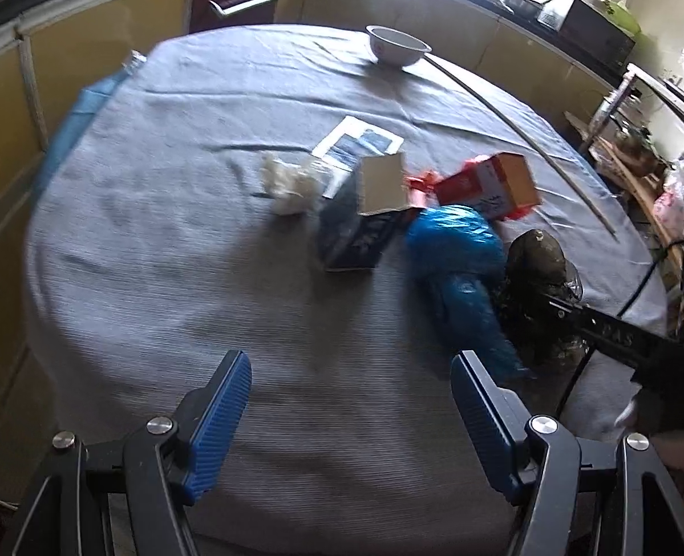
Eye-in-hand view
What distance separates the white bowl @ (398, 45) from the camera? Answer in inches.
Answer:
19.0 in.
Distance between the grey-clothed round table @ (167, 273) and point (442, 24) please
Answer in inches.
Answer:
62.3 in.
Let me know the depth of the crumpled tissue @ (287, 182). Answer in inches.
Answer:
9.8 in.
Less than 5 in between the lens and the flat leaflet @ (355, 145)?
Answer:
Nope.
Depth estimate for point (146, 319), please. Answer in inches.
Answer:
7.6 in.
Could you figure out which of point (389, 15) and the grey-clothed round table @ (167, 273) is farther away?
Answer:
Point (389, 15).
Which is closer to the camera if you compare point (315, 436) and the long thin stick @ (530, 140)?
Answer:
Point (315, 436).
